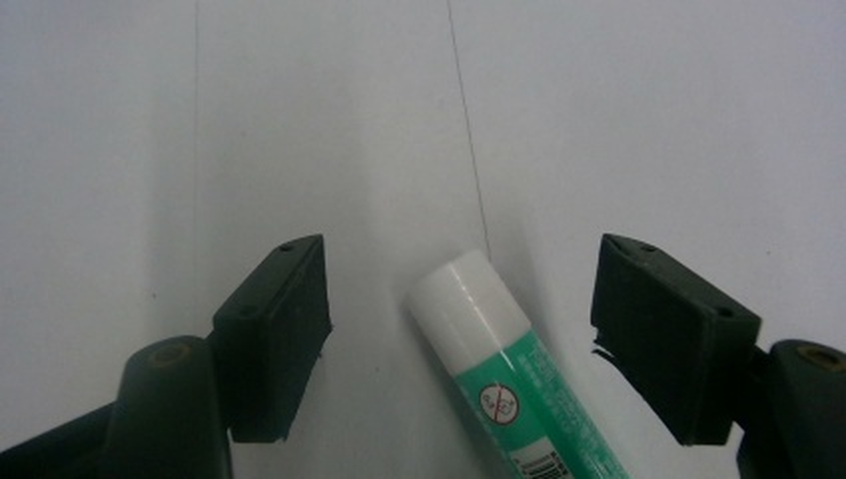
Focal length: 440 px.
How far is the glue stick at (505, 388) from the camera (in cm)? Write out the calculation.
Real size: about 2.2 cm
Opposite edges: (473, 409), (551, 360)
Size in the image = sqrt((551 - 473)^2 + (409 - 360)^2) = 92 px
Depth = focal length * real size / size in the image = 440 * 2.2 / 92 = 10.5 cm
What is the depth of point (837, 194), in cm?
14.4
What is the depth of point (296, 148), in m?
0.14
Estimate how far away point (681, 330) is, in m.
0.07
